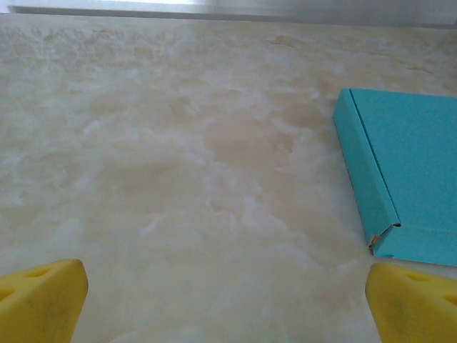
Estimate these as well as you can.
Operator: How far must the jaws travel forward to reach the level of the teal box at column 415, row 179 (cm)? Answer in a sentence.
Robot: Projected onto the approach axis, the distance from the fingertips to the teal box at column 415, row 179 comes to 7.9 cm.
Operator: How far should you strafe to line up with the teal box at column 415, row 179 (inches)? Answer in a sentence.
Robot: Relative to the jaws, the side-to-side position of the teal box at column 415, row 179 is 4.4 in right.
